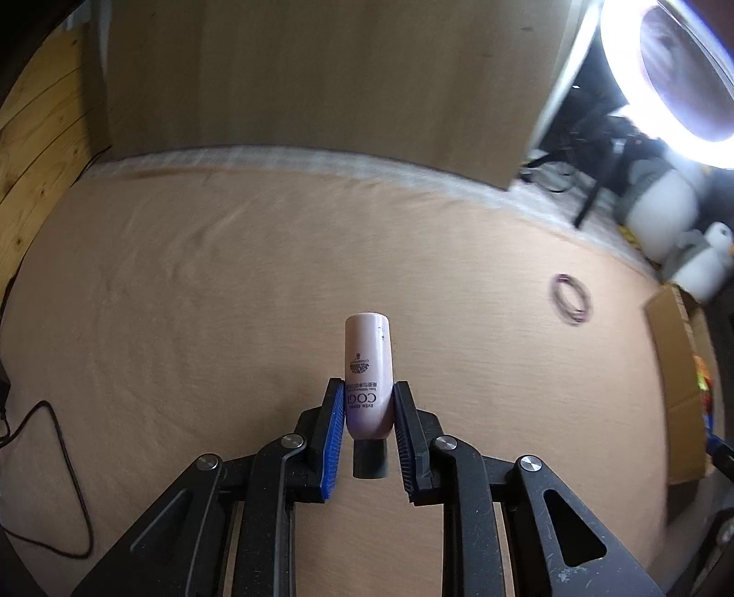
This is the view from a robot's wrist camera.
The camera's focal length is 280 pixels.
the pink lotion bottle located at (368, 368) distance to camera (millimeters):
113
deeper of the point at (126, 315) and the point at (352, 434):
point at (126, 315)
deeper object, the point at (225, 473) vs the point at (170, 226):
point at (170, 226)
